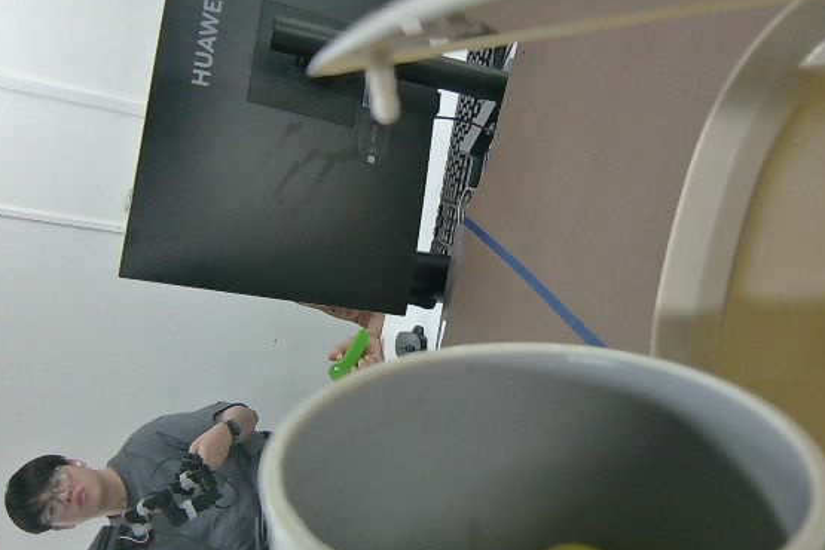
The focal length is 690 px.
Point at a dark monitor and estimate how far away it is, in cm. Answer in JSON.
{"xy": [275, 193], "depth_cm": 76.6}
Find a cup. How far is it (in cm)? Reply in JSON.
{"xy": [416, 480], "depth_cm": 14.5}
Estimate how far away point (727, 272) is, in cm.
17.9
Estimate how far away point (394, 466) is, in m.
0.142
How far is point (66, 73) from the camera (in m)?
2.246
